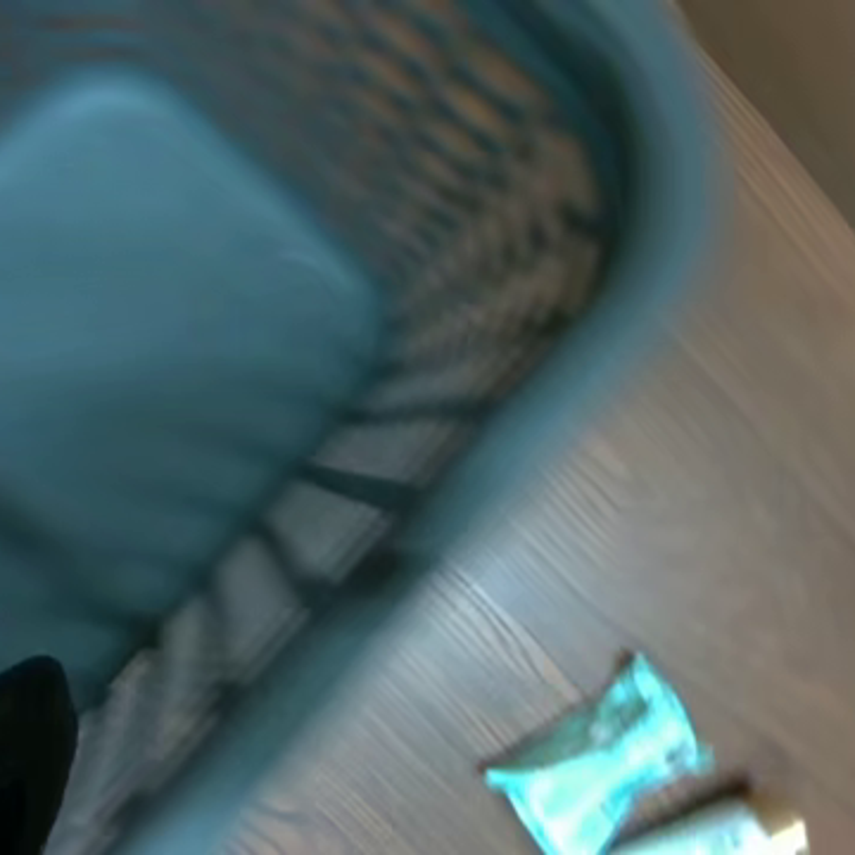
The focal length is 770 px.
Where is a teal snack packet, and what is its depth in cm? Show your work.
Position in the image: (575, 775)
Edge pixels: (565, 717), (632, 806)
Size in pixels = sqrt((632 - 565)**2 + (806 - 717)**2) = 111 px
Physical size ~ 6.4 cm
Depth = focal length * physical size / size in pixels = 770 * 6.4 / 111 = 44.4 cm
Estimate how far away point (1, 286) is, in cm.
38.6
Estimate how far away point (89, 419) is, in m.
0.39
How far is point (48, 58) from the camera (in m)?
0.37
